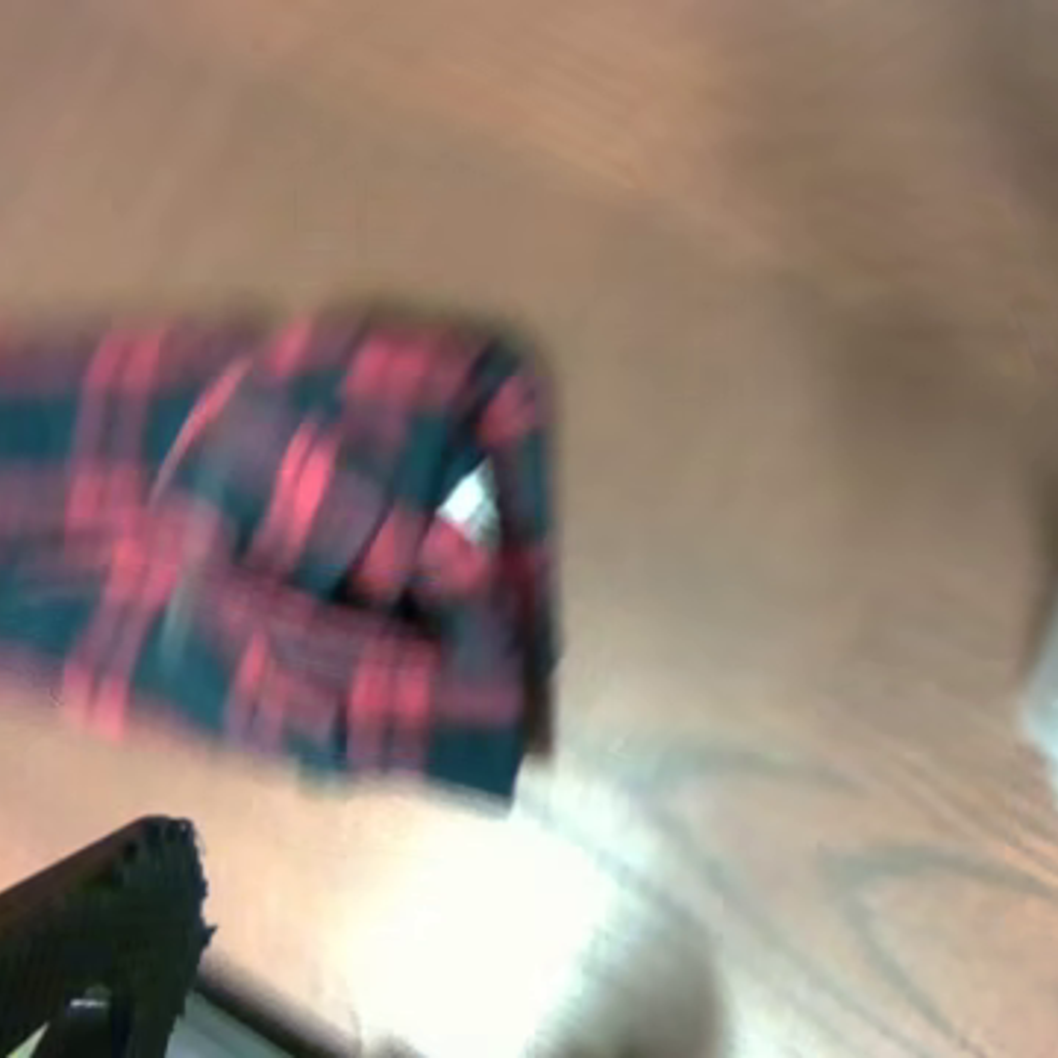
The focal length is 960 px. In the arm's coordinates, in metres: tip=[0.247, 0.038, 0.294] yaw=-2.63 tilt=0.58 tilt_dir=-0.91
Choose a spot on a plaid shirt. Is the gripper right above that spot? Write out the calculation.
Plaid shirt: pixel (163, 539)
Going straight down, the gripper lands at: (705, 698)
Gap right in the image ≈ -0.219 m
Gap up in the image ≈ 0.063 m
Image right, in the arm's axes = (cos(yaw), sin(yaw)) = (cos(-2.63), sin(-2.63)) = (-0.872, -0.490)
Image up, in the arm's axes = (-sin(yaw), cos(yaw)) = (0.490, -0.872)
Move = gap right × image right + gap up × image up = -0.219 × (-0.872, -0.490) + 0.063 × (0.490, -0.872) = (0.222, 0.052) m
Goal = tip + move = (0.247, 0.038) + (0.222, 0.052) = (0.469, 0.090) m
Length of the move = √(0.222² + 0.052²) = 0.228 m
Lined up (within 0.02 m)? 0.228 ≥ 0.02, so no
